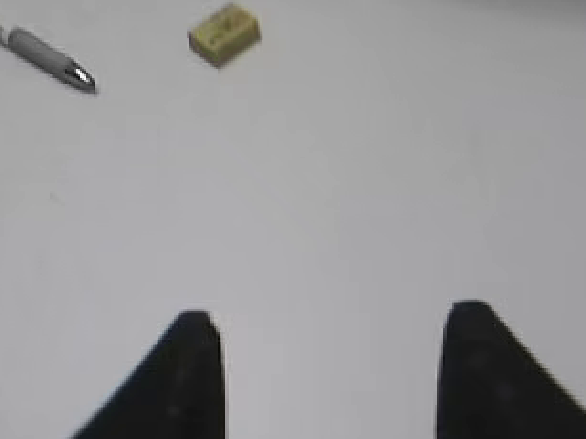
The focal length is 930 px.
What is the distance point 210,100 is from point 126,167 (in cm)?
5.5

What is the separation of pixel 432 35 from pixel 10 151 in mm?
216

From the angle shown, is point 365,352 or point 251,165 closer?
point 365,352

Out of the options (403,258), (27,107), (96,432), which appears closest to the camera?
(96,432)

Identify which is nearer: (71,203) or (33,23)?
(71,203)

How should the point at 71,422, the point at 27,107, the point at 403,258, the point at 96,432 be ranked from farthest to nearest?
the point at 27,107 → the point at 403,258 → the point at 71,422 → the point at 96,432

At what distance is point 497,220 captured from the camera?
0.411 meters

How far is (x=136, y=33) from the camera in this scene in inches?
19.28

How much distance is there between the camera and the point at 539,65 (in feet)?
1.520

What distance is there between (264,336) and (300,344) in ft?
0.050

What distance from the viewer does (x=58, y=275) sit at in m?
0.408

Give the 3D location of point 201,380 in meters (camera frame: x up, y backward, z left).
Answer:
(-0.017, -0.101, 0.010)

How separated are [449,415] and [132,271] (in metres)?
0.306

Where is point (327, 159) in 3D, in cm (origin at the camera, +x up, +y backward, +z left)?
(2.8, -43.6, -1.6)

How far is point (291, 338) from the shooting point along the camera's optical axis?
38.4 centimetres

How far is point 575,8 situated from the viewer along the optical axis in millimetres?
485

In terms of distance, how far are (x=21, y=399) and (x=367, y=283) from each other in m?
0.145

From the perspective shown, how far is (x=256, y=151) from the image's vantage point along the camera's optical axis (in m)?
0.441

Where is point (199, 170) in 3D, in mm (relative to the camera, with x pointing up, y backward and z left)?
(23, -436, 43)

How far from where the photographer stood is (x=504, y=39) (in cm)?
47.6

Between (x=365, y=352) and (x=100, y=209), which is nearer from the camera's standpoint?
(x=365, y=352)

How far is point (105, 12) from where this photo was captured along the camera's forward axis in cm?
50.0
